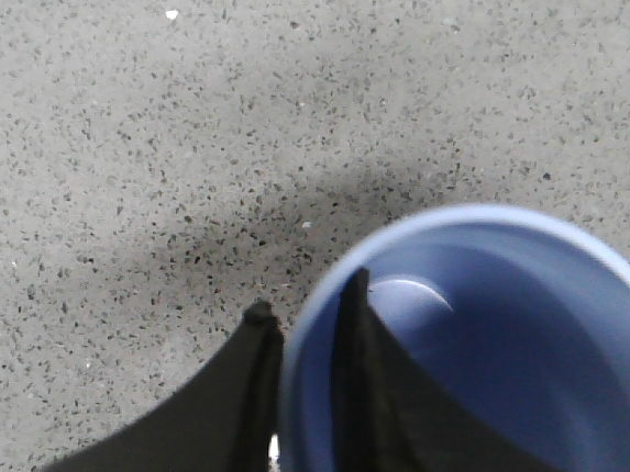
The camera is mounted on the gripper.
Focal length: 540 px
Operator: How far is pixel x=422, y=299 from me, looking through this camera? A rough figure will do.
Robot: 20 centimetres
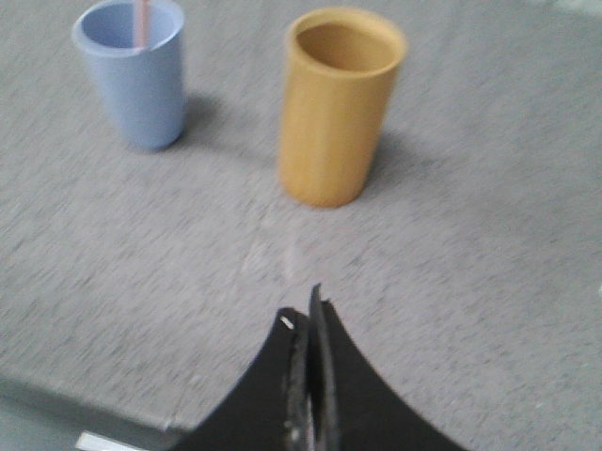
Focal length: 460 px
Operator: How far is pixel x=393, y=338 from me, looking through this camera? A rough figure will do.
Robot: 33 centimetres
